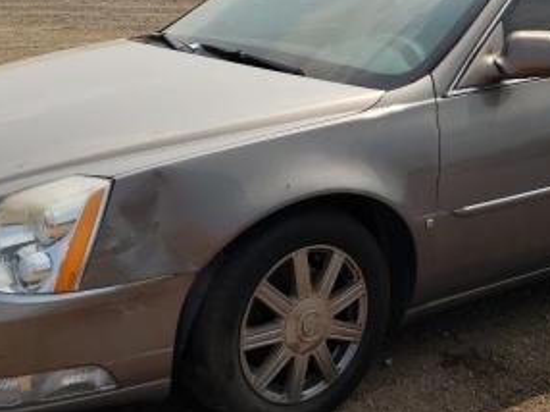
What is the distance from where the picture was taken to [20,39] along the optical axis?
12.7 metres

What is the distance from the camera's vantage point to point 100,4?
18.0 m

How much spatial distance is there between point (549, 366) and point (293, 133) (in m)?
1.48

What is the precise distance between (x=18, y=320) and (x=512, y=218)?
1.87 meters

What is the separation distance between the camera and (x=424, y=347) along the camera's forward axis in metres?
3.97

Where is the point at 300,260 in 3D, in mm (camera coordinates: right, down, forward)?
(83, 173, 3157)

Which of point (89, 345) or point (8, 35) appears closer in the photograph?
point (89, 345)

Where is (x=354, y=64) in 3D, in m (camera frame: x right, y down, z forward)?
(0.28, -0.50, 3.56)

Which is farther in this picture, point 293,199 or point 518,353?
point 518,353

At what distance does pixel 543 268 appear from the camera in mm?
3956

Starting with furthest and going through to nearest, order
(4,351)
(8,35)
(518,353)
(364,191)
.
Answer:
(8,35), (518,353), (364,191), (4,351)

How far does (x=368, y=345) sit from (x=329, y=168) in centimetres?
67

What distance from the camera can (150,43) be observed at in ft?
14.1

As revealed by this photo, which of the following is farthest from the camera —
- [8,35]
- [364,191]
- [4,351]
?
[8,35]

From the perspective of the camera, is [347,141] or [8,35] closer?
[347,141]

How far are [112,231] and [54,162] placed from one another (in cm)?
28

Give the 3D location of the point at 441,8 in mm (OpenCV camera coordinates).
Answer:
(611, -722, 3679)

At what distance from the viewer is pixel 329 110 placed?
128 inches

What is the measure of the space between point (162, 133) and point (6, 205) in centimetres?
52

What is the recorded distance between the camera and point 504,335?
13.4 feet

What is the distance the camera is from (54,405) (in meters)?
2.85

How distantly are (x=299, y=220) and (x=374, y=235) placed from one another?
1.32 feet

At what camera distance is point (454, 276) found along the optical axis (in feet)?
11.9
